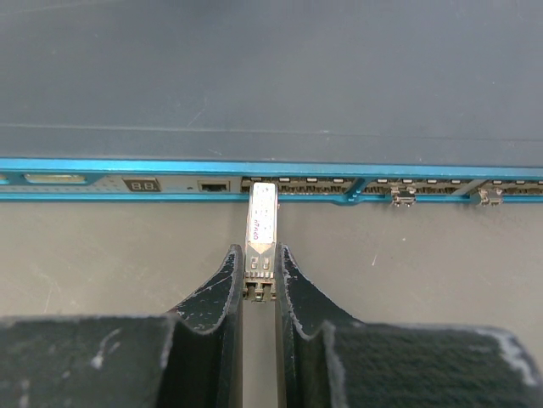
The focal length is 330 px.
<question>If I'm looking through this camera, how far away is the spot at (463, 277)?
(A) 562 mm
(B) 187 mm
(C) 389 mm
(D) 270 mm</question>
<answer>B</answer>
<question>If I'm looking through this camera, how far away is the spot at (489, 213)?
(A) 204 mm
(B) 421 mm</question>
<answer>A</answer>
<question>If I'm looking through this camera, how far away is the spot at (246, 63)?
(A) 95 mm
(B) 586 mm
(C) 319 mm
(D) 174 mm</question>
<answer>D</answer>
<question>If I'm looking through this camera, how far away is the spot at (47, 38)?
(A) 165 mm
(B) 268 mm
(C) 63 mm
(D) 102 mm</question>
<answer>A</answer>
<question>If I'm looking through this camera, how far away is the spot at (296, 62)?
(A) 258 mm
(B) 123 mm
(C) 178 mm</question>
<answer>C</answer>
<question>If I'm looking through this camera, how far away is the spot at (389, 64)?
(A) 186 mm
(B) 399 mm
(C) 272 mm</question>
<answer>A</answer>
